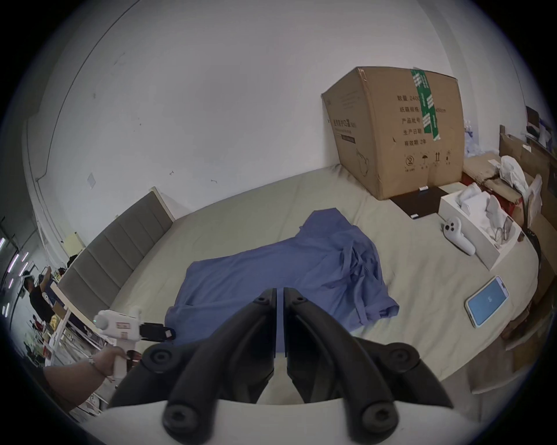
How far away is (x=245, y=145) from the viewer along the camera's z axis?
1038 mm

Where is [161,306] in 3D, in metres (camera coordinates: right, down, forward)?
(-0.442, 0.318, 0.470)

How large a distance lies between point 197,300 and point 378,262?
0.54m

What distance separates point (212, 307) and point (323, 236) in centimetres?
39.7

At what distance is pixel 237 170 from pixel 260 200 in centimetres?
37.9

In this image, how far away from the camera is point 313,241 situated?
0.50 metres

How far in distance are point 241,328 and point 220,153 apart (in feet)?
3.98

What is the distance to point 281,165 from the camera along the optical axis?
1113 millimetres

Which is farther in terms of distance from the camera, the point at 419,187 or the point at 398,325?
the point at 419,187

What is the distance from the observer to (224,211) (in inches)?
39.72

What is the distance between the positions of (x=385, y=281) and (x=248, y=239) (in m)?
0.50

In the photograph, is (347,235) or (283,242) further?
(283,242)

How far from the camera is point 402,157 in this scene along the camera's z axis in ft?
1.51

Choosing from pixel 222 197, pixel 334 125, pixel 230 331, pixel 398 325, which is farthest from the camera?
pixel 222 197

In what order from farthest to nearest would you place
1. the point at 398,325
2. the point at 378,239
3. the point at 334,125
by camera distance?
the point at 334,125, the point at 378,239, the point at 398,325

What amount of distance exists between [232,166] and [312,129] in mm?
612

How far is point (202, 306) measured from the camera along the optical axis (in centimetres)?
42.0

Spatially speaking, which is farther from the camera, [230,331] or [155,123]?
[155,123]

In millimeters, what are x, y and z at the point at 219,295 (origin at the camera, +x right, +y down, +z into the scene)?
(-177, 219, 441)

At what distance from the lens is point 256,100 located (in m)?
0.87

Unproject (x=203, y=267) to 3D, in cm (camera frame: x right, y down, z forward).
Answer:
(-29.0, 17.4, 58.4)

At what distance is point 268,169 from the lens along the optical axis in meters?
1.13

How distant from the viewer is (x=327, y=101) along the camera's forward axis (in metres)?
0.79
